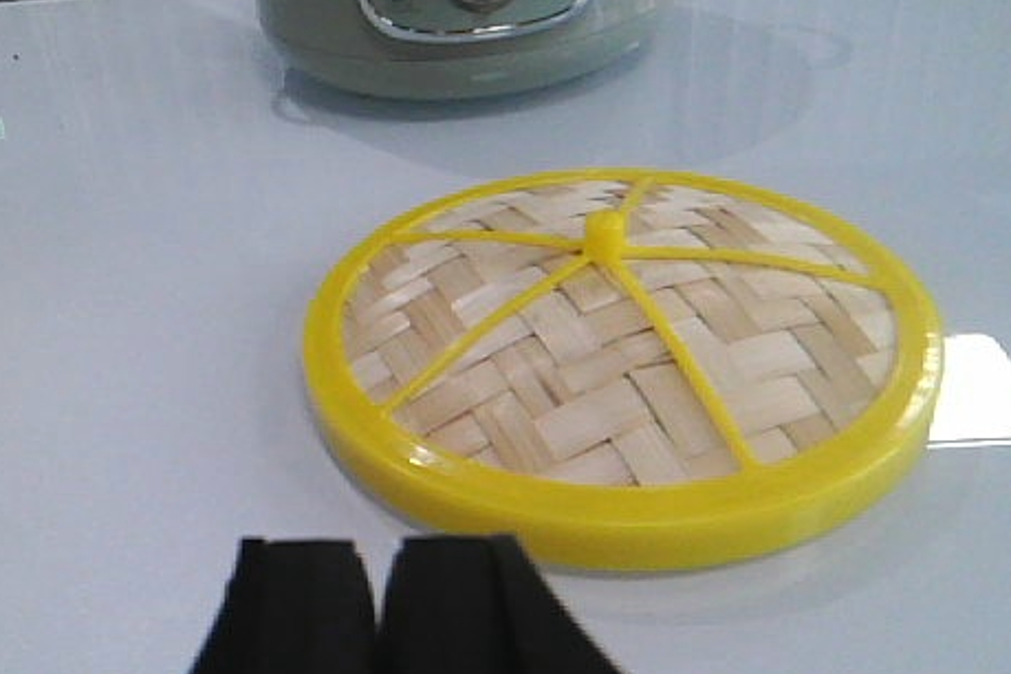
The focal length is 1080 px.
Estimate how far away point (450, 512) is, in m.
0.326
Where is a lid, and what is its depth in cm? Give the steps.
Location: (631, 368)
Edge pixels: (307, 368), (939, 368)
Apparent size = 939 − 307 = 632 px
Actual size ≈ 20.5 cm
Depth = focal length × actual size / apparent size = 1080 × 20.5 / 632 = 35.0 cm
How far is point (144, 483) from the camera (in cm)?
36.8
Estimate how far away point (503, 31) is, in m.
0.546
